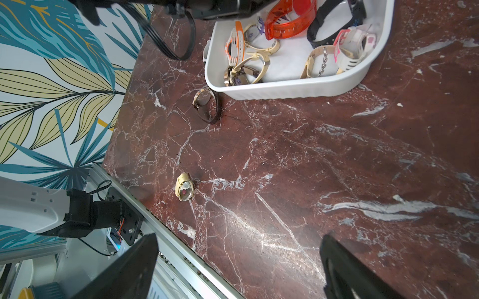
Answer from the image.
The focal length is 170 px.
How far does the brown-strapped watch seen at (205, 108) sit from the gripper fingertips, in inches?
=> 12.3
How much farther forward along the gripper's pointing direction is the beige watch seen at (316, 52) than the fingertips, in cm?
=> 21.7
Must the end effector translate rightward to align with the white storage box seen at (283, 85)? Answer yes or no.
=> yes
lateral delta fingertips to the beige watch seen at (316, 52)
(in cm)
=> right by 11.8
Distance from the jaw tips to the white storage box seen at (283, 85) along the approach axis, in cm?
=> 15.3
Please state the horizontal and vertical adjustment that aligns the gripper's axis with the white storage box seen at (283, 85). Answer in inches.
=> right by 2.3; up by 2.3
